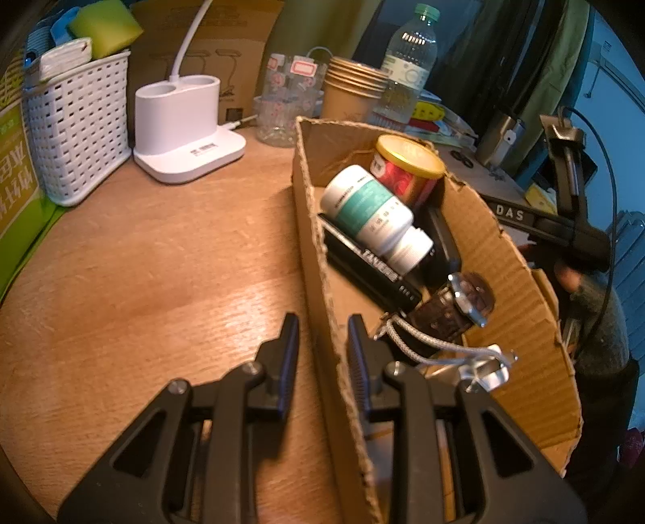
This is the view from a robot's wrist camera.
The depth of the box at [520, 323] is 4.3 inches.
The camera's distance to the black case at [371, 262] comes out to 5.7 inches.
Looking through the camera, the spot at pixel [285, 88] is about 7.9 inches away.
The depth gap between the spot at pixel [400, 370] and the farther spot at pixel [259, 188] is 4.8 inches.
